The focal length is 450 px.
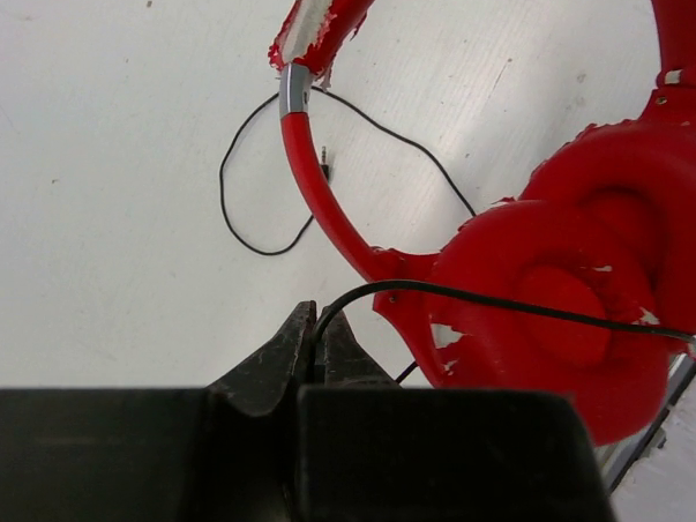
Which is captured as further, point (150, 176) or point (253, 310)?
point (150, 176)

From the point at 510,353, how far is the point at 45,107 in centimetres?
53.2

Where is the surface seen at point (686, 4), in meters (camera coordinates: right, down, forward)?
(0.123, -0.093, 0.167)

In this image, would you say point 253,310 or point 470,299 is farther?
point 253,310

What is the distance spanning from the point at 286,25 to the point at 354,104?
233 millimetres

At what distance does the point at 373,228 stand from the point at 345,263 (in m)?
0.04

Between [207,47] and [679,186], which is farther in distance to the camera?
[207,47]

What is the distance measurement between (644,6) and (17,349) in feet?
2.17

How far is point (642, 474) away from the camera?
30.4cm

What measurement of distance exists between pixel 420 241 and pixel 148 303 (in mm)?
273

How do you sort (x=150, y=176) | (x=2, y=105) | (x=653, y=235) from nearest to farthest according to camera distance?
1. (x=653, y=235)
2. (x=150, y=176)
3. (x=2, y=105)

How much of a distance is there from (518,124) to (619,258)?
0.642 feet

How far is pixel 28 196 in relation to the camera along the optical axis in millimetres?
485

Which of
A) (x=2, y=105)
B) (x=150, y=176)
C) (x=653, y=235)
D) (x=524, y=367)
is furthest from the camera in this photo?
(x=2, y=105)

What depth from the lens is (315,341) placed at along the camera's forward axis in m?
0.11

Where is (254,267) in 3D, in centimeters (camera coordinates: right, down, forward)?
(-8.2, 0.6, 39.6)

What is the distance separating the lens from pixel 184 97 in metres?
0.41

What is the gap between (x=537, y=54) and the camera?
31.2 cm

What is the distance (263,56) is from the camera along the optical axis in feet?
1.25

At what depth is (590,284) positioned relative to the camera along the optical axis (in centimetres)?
15.1

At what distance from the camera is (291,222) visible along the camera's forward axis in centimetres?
38.2

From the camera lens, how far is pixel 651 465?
302 millimetres

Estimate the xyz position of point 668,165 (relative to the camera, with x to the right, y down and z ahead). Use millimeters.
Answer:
(103, -31, 147)
